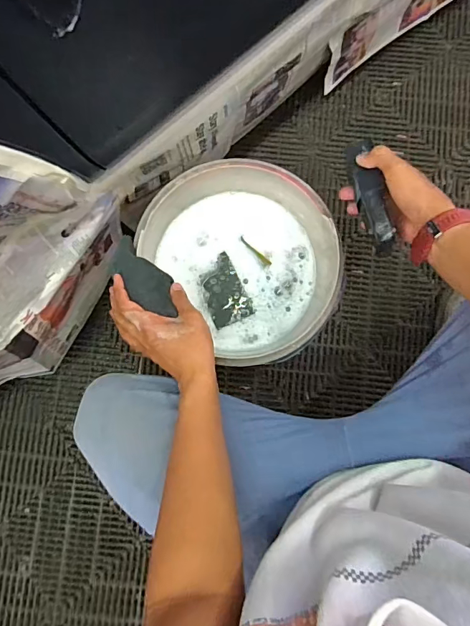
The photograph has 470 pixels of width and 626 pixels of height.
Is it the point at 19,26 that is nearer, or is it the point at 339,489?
the point at 19,26

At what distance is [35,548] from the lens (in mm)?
856

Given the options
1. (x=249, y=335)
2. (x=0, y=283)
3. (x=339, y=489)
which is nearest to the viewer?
(x=339, y=489)

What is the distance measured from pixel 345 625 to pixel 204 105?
582 mm

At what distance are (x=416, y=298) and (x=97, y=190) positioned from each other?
2.239 feet

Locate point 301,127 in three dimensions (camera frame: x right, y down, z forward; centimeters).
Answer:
(15.0, -41.6, 93.0)

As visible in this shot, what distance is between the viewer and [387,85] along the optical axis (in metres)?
0.945

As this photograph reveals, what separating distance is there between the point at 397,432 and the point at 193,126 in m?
0.484

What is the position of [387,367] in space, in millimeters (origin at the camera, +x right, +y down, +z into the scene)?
(322, 114, 909)

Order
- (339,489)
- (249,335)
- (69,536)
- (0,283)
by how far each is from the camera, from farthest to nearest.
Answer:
(69,536), (249,335), (0,283), (339,489)

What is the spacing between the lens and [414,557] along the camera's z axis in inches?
12.83

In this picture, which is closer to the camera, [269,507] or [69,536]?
[269,507]

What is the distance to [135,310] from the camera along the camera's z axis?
21.55 inches

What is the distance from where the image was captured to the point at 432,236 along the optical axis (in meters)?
0.464

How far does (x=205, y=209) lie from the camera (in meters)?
0.714

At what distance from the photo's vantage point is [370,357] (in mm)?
910

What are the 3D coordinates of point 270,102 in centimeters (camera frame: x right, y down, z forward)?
(6.7, -40.3, 79.0)

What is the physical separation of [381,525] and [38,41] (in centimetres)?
47.2

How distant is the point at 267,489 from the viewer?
52.6cm

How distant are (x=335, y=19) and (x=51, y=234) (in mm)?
535

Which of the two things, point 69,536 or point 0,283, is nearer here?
point 0,283

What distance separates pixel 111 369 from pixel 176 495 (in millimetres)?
500

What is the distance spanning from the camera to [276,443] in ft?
1.789
